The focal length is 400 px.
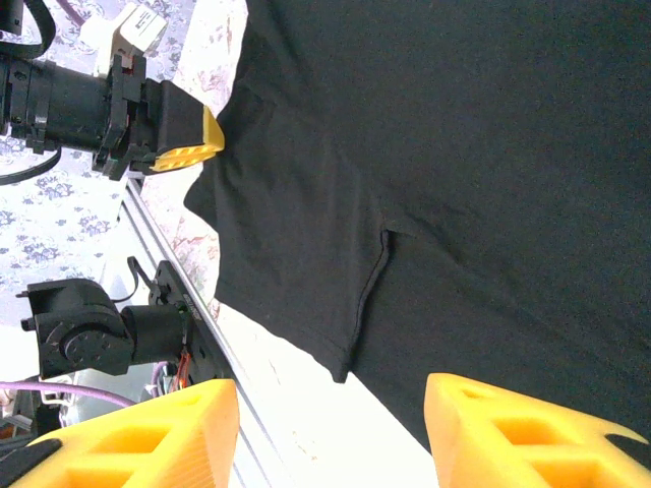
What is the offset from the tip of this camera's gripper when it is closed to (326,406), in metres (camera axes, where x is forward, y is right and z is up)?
(0.198, -0.002, -0.083)

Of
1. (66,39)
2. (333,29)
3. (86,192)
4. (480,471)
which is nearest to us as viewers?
(480,471)

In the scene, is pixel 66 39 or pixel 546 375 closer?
pixel 546 375

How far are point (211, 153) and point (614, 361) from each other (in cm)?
33.4

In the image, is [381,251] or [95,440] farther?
[381,251]

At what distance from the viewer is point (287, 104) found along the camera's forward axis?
0.347 m

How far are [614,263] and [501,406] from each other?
0.138 m

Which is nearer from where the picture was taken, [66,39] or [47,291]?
[47,291]

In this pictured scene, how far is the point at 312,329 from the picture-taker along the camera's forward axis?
30.4 cm

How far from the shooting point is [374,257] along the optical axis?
0.878ft

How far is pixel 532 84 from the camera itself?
7.93 inches

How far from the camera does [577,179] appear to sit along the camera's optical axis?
18.5 centimetres

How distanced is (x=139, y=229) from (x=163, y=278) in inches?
5.13

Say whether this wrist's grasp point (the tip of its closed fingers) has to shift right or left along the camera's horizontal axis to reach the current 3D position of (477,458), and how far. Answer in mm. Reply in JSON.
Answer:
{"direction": "right", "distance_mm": 23}

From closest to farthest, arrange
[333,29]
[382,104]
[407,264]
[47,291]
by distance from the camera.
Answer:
[407,264] < [382,104] < [333,29] < [47,291]

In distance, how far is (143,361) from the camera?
0.406 m

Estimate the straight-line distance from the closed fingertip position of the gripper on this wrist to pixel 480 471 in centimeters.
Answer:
3.9

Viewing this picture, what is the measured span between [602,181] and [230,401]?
182mm

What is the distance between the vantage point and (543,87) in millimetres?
198

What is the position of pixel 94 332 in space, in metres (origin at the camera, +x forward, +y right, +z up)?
(0.347, -0.205, -0.078)

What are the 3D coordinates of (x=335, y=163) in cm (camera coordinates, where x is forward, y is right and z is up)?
(29.9, 0.6, 6.1)

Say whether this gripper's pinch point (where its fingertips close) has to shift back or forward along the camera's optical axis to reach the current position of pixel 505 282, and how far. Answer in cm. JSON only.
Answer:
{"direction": "forward", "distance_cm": 11.2}

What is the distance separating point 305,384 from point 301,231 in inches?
4.76

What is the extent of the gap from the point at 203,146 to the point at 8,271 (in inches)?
18.87

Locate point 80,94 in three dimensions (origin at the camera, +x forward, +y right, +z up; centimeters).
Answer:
(27.9, -17.5, 10.7)

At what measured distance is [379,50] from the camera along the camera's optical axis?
0.904 ft

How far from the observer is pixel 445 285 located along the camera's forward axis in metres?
0.229
